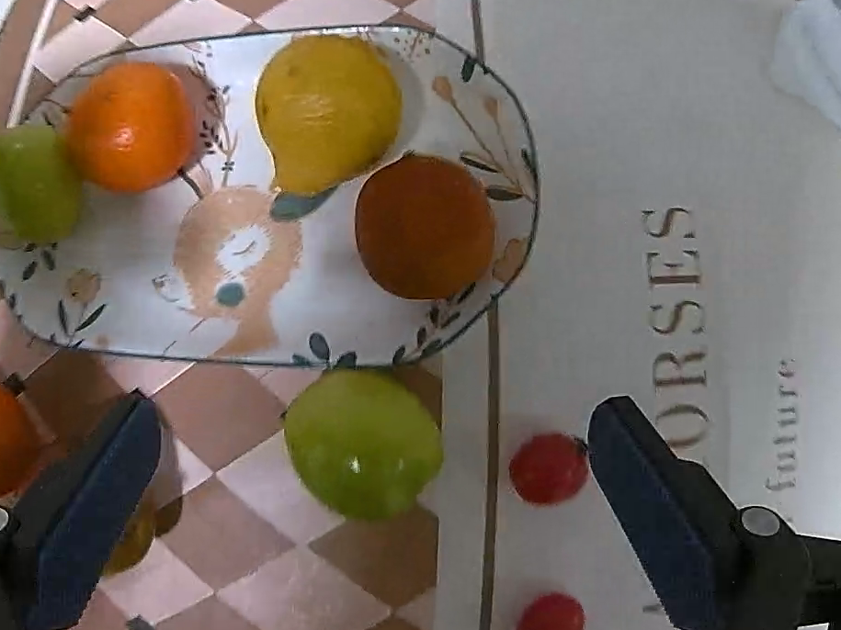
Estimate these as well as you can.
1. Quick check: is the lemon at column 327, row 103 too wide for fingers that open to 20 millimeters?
yep
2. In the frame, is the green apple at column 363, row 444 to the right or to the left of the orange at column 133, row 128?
right
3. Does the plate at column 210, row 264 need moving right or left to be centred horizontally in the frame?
right
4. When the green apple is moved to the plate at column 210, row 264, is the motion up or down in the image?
up
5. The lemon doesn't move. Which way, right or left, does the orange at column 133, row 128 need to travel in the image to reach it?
right
